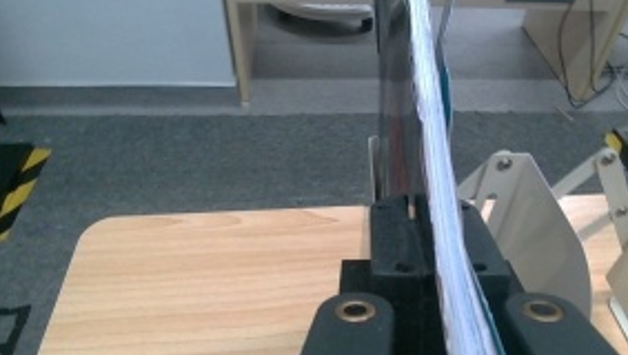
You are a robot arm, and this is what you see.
Q: Compare the depth of point (92, 311) and point (3, 311); which is closer to the camera?
A: Point (92, 311)
Q: Which is farther out, point (469, 58) or point (49, 214)?
A: Point (469, 58)
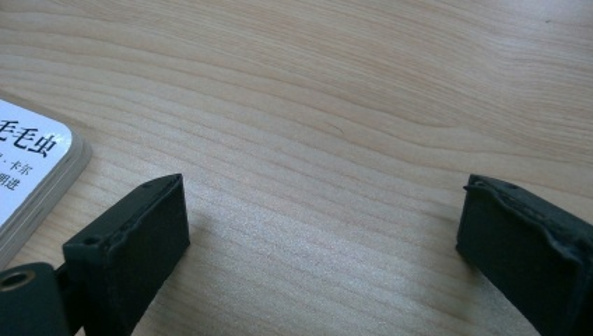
Q: Compare the depth of point (213, 284) and point (362, 65); which is closer to the camera?
A: Point (213, 284)
Q: Which is farther out, point (136, 18) or point (197, 275)?
A: Point (136, 18)
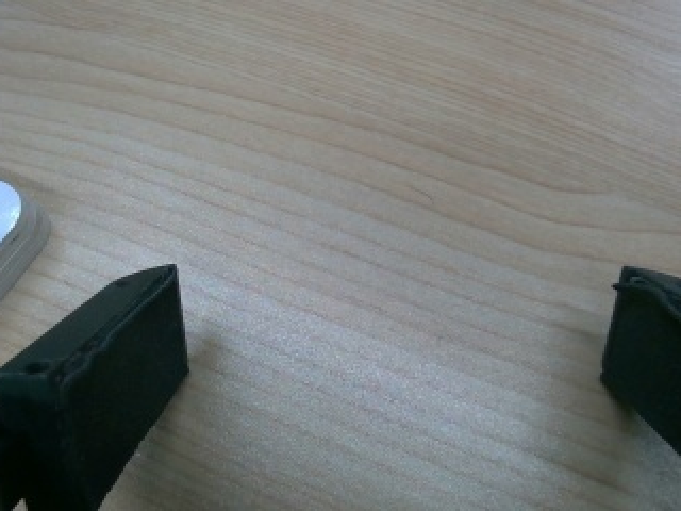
Q: Compare the depth of point (582, 277) and point (226, 45); which is closer to the camera?
A: Point (582, 277)
Q: Which is farther out, point (641, 37) or point (652, 399)?
A: Point (641, 37)
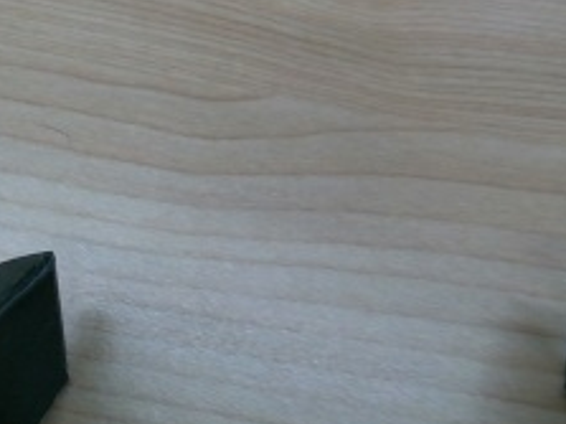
Q: Compare the depth of point (546, 1) and point (455, 377); which is closer to the camera?
A: Point (455, 377)
